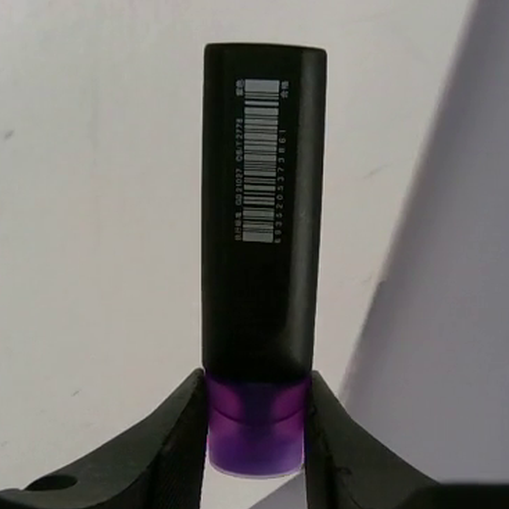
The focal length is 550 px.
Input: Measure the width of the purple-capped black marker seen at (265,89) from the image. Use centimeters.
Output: Around 2.5 cm across.
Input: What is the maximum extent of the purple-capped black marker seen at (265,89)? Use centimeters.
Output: I'd say 9.1 cm.
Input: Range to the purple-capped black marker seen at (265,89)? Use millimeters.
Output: The camera is 109 mm from the purple-capped black marker seen at (265,89).
